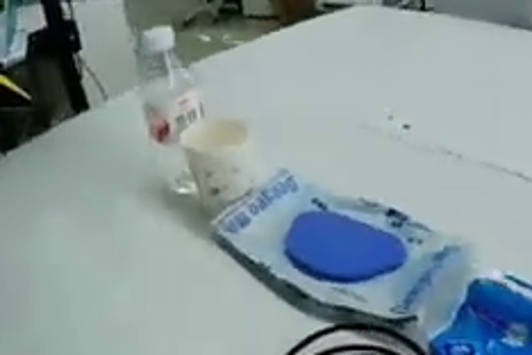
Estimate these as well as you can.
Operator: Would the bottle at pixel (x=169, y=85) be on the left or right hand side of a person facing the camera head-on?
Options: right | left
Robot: right
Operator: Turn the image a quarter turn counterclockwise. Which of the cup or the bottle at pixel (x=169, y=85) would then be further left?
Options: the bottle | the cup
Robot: the bottle
